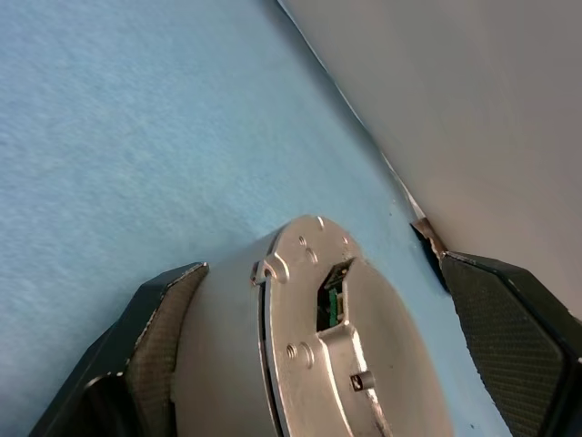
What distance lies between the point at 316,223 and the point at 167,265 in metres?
0.048

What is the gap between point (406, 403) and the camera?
8.7 cm

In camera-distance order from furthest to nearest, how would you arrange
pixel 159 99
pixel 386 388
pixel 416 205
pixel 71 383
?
pixel 416 205 → pixel 159 99 → pixel 386 388 → pixel 71 383

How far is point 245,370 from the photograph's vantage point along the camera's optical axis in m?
0.072

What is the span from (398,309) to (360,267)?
0.018 meters

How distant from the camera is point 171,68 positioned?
15.5 cm

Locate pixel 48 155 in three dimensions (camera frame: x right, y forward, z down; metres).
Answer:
(-0.065, 0.094, -0.018)

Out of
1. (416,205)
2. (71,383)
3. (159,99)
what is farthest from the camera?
(416,205)

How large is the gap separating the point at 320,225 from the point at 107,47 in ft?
0.334

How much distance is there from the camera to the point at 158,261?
4.21 inches

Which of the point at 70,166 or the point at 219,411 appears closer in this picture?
the point at 219,411

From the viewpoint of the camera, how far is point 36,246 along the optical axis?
0.270ft

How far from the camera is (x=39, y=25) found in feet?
0.361

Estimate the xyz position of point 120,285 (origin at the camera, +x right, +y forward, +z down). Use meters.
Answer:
(-0.045, 0.094, 0.016)

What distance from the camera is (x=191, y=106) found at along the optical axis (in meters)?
0.155

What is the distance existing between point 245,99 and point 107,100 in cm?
9.6

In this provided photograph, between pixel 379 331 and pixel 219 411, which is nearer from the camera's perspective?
pixel 219 411

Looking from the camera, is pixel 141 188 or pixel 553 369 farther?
pixel 141 188

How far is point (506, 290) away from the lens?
73mm

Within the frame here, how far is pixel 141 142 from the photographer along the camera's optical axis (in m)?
0.123

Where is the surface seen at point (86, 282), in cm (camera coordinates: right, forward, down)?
(-5.1, 8.7, 1.5)
